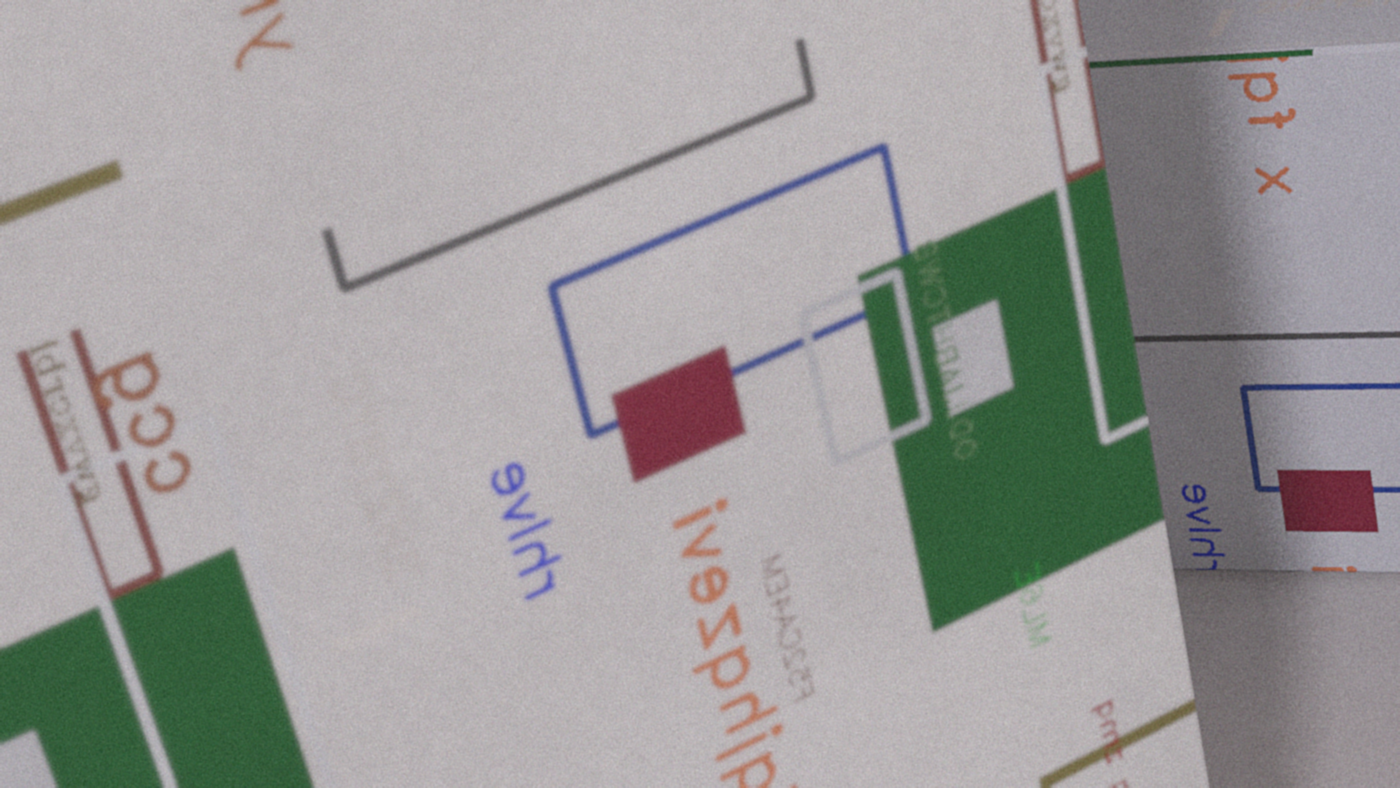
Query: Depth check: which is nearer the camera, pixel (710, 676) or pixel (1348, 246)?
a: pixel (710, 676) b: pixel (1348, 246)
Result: a
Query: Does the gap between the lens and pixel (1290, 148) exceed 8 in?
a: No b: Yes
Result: b
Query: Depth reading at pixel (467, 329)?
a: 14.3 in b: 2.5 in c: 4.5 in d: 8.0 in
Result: d
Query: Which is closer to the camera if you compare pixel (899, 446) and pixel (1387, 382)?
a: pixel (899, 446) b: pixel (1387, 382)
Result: a
